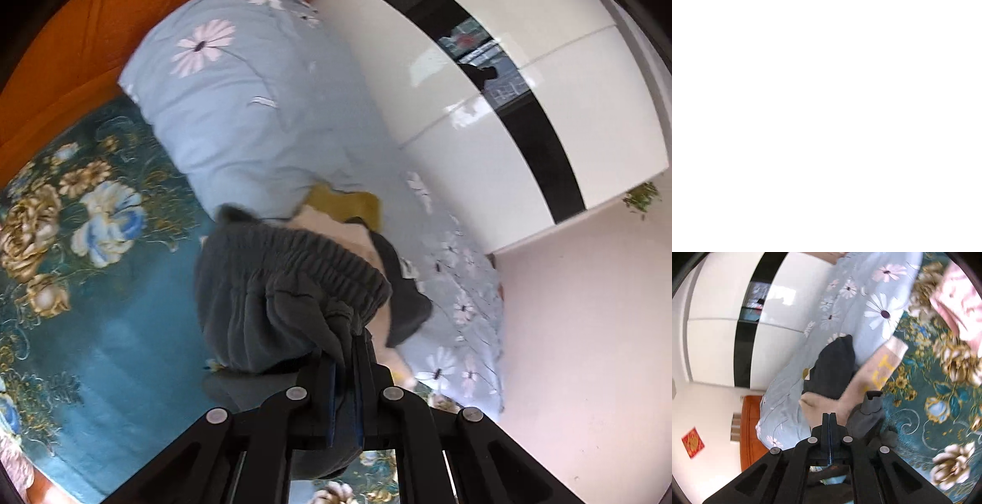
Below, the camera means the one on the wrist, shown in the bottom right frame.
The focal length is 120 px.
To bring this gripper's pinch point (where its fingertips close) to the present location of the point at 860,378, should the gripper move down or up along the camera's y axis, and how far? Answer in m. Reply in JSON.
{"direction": "up", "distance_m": 0.059}

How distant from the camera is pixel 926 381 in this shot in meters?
0.247

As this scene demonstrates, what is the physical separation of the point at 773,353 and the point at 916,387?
1.460 meters

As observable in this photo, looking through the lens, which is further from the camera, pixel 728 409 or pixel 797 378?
pixel 728 409

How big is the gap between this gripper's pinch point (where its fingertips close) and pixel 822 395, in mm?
330

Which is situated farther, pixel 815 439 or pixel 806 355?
pixel 806 355

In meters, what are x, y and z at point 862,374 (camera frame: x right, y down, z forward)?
(0.128, -0.036, 0.407)

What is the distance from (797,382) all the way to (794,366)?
0.230m

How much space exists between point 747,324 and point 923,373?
1588 mm

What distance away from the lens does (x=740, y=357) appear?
125.2cm

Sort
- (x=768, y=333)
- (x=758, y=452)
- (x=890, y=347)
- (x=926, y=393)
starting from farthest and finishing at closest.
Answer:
(x=768, y=333) > (x=758, y=452) > (x=890, y=347) > (x=926, y=393)

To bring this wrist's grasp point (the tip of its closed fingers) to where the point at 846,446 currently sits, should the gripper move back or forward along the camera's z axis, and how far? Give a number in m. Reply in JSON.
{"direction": "back", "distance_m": 0.054}

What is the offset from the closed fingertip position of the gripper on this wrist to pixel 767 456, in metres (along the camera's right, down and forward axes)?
(-0.039, 0.010, -0.068)

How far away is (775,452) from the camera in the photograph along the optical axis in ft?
0.210

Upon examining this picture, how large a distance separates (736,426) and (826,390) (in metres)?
1.348

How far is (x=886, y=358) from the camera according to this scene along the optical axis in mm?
366

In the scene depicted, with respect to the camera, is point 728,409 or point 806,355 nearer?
point 806,355

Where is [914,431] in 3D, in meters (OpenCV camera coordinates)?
(0.258, 0.138, 0.262)

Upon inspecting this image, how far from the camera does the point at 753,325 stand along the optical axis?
42.26 inches

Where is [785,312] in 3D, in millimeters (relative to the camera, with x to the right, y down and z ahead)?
(-454, -795, 1084)

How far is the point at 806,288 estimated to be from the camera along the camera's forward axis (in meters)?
0.953

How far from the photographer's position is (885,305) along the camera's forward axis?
0.325 meters

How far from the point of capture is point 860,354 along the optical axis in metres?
0.438

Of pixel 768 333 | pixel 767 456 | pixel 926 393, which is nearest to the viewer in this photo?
pixel 767 456

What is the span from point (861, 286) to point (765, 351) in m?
1.262

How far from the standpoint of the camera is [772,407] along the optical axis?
907mm

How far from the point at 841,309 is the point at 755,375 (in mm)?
1395
